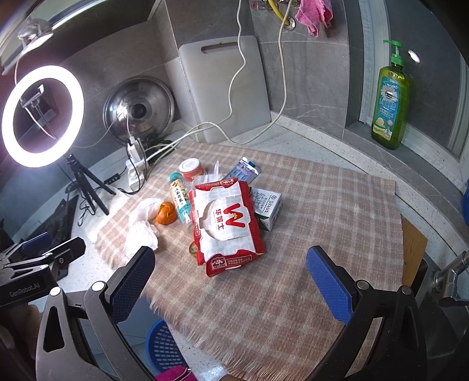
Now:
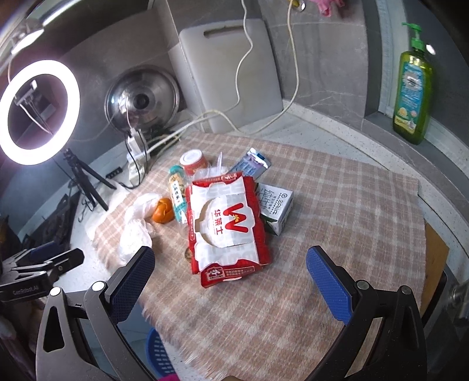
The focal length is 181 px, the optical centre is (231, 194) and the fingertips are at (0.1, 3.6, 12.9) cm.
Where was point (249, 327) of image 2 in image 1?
[250, 308]
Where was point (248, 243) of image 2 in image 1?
[246, 236]
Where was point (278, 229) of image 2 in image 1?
[269, 226]
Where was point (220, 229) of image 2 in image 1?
[221, 225]
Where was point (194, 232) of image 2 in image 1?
[199, 229]
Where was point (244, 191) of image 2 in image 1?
[240, 194]
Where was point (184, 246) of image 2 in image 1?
[187, 244]
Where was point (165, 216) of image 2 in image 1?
[168, 217]
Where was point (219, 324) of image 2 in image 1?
[224, 308]
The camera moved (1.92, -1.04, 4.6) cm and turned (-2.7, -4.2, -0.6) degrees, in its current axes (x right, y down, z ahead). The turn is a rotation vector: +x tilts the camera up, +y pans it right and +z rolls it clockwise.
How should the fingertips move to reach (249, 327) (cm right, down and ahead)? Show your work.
Match in image 1: (250, 308)
Lens distortion: too large to triangulate
Depth by eye: about 17.6 cm
Right of the camera: about 2.2 cm
Down from the camera: about 16.1 cm
From the fingertips = (right, down, depth) - fingertips = (2.2, 16.1, 17.6) - (0.1, 3.6, 12.9) = (2.1, 12.5, 4.7) cm
Between the fingers? no
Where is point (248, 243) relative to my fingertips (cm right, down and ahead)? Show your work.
Match in image 1: (246, 236)
Lens distortion: small
With the camera's turn undone = (246, 236) rotated by (2.7, 4.2, 0.6) degrees = (259, 228)
Disparity in y = 228 - 243 = -15 px
Pixels from centre = 228 - 194 = 34 px
Depth = (focal length * move down - pixels from centre * move ahead) / disparity = (181 * (-1.04) - 34 * 4.6) / (-15) = (-188.24 - 156.4) / (-15) = -344.64 / (-15) = 23.0 cm
Right of the camera: about 2.2 cm
Down from the camera: about 6.4 cm
From the fingertips = (right, down, depth) - fingertips = (2.2, 6.4, 23.0) - (0.1, 3.6, 12.9) = (2.1, 2.8, 10.1) cm
Between the fingers? no
